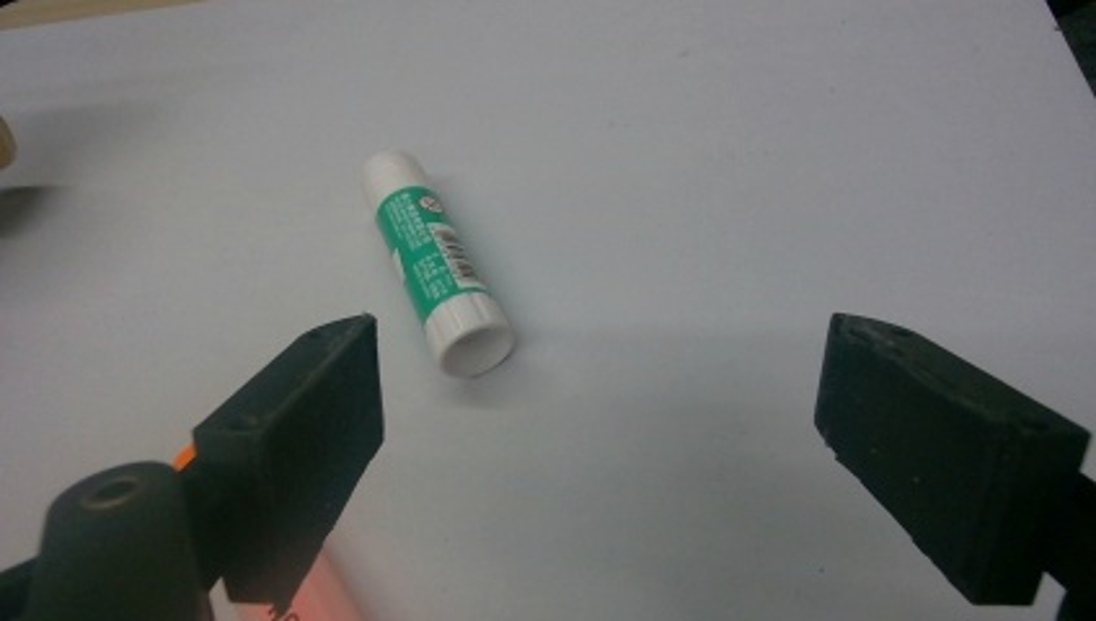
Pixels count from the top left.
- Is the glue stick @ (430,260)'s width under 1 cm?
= no
